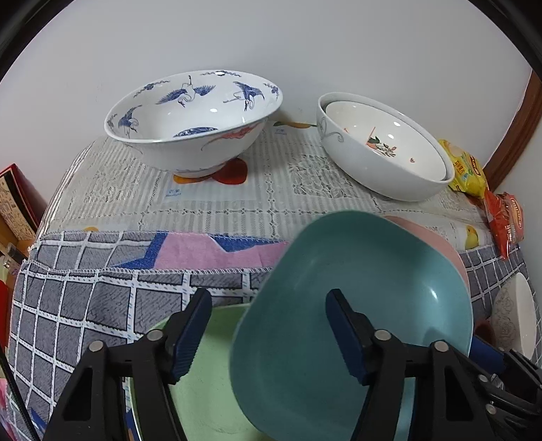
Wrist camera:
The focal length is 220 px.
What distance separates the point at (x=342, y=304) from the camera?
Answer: 90 mm
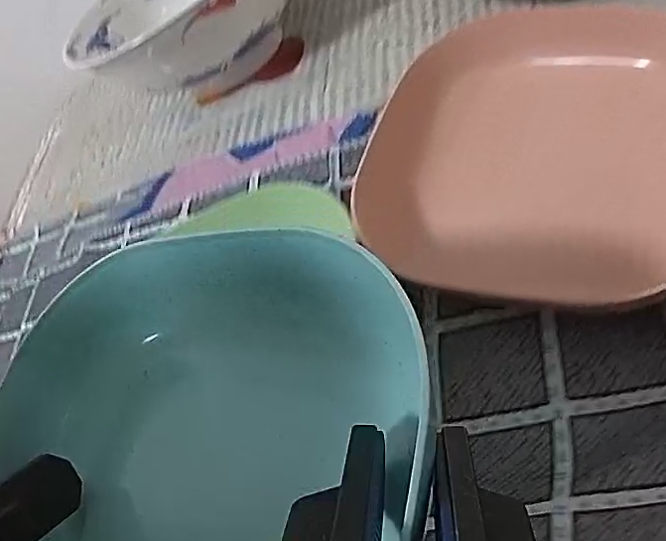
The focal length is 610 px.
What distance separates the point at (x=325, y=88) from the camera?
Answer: 336 mm
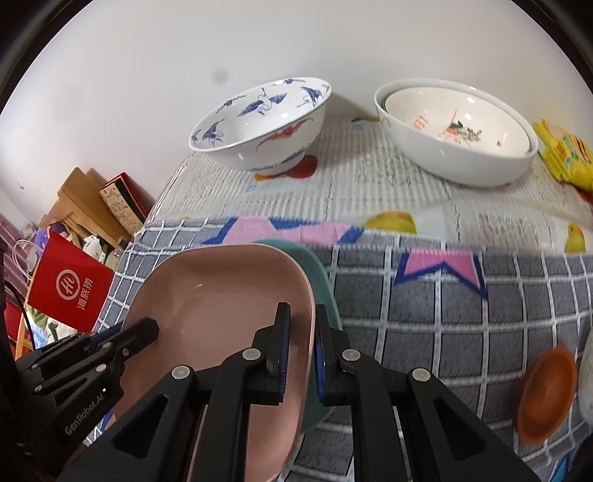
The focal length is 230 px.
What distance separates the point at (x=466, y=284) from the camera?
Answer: 142 mm
